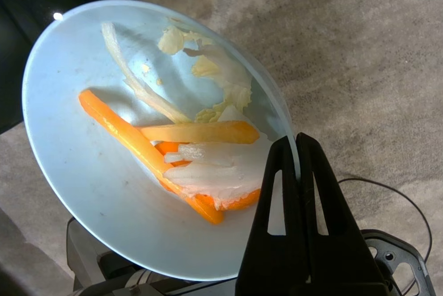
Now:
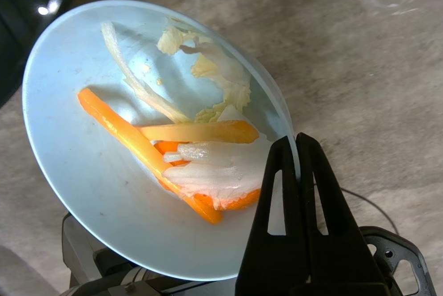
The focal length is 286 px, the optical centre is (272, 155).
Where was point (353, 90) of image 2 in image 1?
[387, 78]
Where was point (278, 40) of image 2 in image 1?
[313, 28]
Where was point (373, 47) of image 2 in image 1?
[408, 33]
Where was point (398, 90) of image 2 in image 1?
[433, 76]
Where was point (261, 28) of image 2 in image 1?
[295, 16]
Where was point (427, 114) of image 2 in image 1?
out of view
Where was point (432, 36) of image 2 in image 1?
out of view
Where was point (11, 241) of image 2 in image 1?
[38, 238]
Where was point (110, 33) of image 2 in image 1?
on the gripper
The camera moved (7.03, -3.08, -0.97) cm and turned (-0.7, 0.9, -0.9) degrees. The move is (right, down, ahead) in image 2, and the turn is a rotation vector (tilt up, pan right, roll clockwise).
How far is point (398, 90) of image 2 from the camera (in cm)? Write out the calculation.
Same point in image 1: (433, 76)
Lens distortion: small
Corrected for the turn = (433, 76) rotated by (0.7, -0.9, 0.9) degrees = (429, 75)
Disparity in x = 429 − 398 = 31 px
Pixels from centre = 429 − 272 = 157 px
Depth = (focal length × move right − pixels from centre × move ahead) / disparity = (286 × 7.03 − 157 × (-0.97)) / 31 = (2010.58 − (-152.29)) / 31 = 2162.87 / 31 = 69.8 cm
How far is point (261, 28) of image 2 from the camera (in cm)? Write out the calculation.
Same point in image 1: (295, 16)
Lens distortion: small
Corrected for the turn = (295, 16) rotated by (0.7, -0.9, 0.9) degrees = (293, 12)
Disparity in x = 293 − 261 = 32 px
Pixels from centre = 293 − 272 = 21 px
Depth = (focal length × move right − pixels from centre × move ahead) / disparity = (286 × 7.03 − 21 × (-0.97)) / 32 = (2010.58 − (-20.37)) / 32 = 2030.95 / 32 = 63.5 cm
